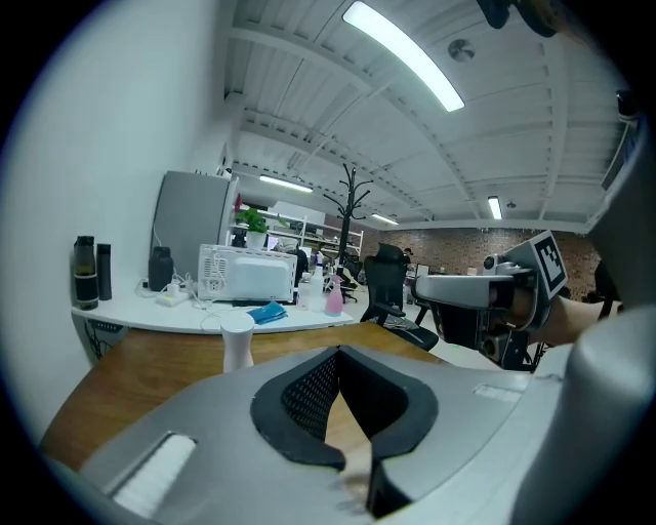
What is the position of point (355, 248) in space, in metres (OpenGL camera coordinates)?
(0.697, 0.421, -4.336)

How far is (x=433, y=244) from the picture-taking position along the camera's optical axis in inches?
157.63

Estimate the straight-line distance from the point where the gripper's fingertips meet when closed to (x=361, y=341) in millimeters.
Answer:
502

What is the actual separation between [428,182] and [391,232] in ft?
8.433

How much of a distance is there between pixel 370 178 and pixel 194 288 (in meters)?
3.229

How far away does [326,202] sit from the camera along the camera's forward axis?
423.8cm

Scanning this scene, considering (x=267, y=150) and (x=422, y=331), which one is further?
(x=267, y=150)

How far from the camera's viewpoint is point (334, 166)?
259.0cm

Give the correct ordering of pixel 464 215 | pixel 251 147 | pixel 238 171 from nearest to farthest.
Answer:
pixel 251 147 → pixel 238 171 → pixel 464 215

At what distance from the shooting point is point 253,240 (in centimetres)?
66.5

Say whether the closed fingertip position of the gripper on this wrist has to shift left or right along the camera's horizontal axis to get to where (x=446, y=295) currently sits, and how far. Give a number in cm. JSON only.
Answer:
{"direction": "right", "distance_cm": 10.0}

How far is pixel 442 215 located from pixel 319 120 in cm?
408.2

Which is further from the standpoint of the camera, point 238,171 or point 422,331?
point 238,171

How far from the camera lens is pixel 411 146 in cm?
180.3

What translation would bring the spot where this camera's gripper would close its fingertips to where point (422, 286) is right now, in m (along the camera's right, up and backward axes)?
(0.082, 0.031, -0.027)

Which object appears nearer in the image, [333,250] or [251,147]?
[251,147]

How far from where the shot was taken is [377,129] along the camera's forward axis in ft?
5.450

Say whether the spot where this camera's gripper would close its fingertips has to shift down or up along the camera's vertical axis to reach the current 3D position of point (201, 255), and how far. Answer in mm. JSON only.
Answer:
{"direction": "up", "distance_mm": 86}

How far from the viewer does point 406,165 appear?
230.4cm

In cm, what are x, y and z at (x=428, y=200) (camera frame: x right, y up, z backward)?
(243.9, 156.7, -332.0)

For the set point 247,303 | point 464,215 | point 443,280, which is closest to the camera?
point 443,280

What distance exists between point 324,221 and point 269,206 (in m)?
1.718

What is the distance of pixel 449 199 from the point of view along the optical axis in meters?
2.936

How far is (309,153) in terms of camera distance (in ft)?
7.155

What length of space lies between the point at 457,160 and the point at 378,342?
2861 millimetres

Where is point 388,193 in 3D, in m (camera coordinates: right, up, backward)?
(1.289, 1.553, -3.137)

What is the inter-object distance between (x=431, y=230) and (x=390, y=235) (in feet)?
4.478
